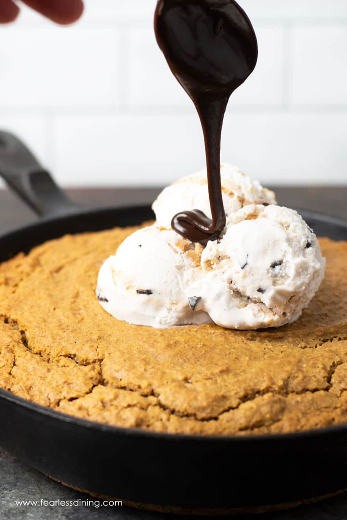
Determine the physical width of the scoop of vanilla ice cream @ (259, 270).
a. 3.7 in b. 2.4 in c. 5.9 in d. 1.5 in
b
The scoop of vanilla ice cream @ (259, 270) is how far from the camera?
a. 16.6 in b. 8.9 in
a
